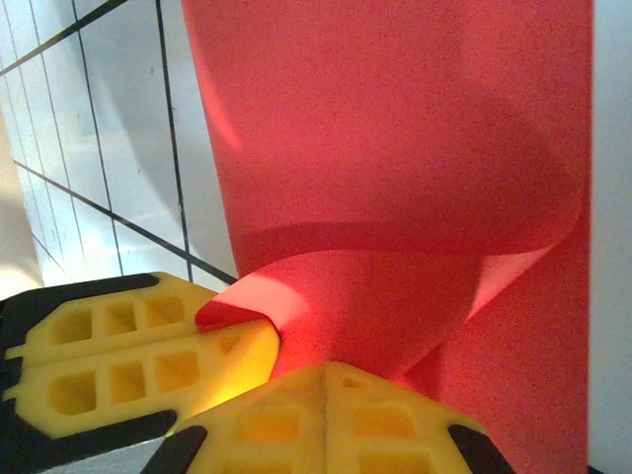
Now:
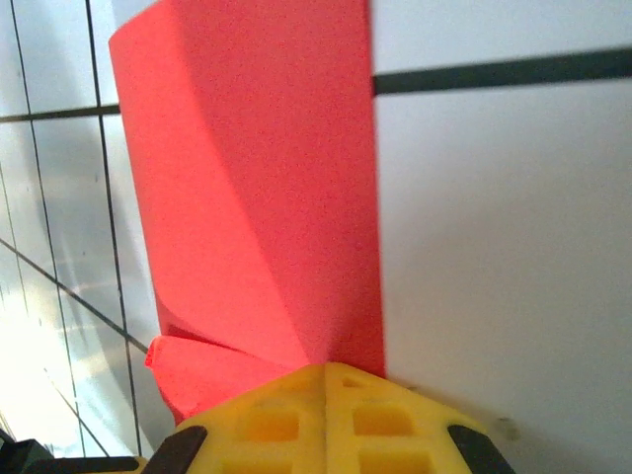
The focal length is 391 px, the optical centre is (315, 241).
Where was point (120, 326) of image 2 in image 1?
[182, 246]
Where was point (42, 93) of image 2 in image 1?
out of view
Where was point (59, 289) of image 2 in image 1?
[114, 221]
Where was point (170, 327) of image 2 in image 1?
[242, 232]
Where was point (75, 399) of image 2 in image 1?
hidden
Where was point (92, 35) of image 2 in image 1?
out of view
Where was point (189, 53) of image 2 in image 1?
out of view
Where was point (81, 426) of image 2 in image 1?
hidden
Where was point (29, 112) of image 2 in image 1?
[77, 22]
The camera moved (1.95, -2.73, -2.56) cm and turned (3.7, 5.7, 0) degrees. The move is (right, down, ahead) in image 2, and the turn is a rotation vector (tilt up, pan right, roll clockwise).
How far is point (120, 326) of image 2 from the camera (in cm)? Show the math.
Same point in image 1: (182, 246)
Lens distortion: small
Corrected for the turn = (182, 246) rotated by (-3.7, -5.7, 0) degrees = (136, 272)
Parallax in y = 272 − 326 = -54 px
Pixels from centre = 272 − 241 = 31 px
Depth = (focal length × move down − pixels from centre × move ahead) / parallax = (391 × (-2.73) − 31 × (-2.56)) / (-54) = (-1067.43 − (-79.36)) / (-54) = -988.07 / (-54) = 18.3 cm
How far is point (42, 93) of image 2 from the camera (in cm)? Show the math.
Same point in image 1: out of view, so can't triangulate
Estimated depth ≈ 19.8 cm
